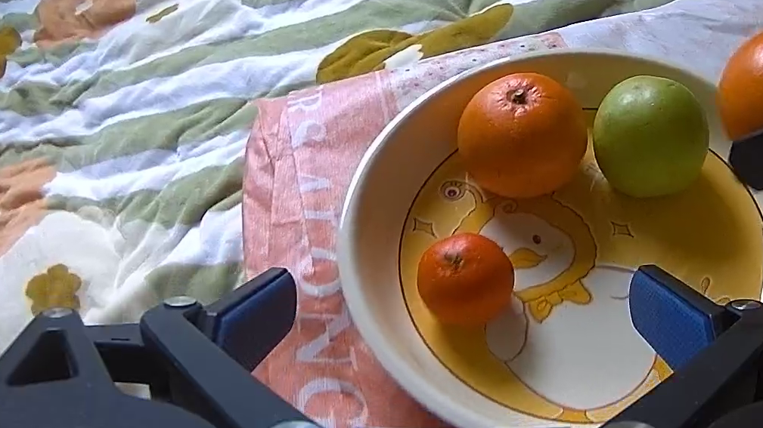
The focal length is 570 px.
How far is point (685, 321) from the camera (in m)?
0.109
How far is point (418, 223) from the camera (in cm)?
24.9
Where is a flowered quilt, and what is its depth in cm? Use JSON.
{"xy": [59, 124], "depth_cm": 67.9}
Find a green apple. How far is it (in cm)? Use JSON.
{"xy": [652, 127], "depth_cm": 22.1}
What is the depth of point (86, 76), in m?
0.741
